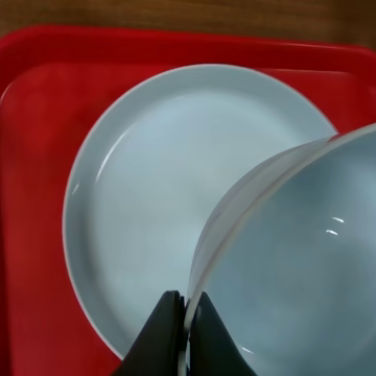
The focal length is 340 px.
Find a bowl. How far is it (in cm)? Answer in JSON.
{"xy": [355, 240], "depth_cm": 13.9}
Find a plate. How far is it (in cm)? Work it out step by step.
Pixel: (147, 199)
Edge pixels: (72, 282), (264, 75)
Size in pixels = sqrt((264 - 72)**2 + (282 - 75)**2) = 282 px
Real size ~ 16.1 cm
Distance from the camera = focal length * real size / size in pixels = 340 * 16.1 / 282 = 19.4 cm
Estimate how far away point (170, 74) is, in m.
0.19
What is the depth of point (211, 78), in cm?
20.4
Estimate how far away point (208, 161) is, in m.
0.21
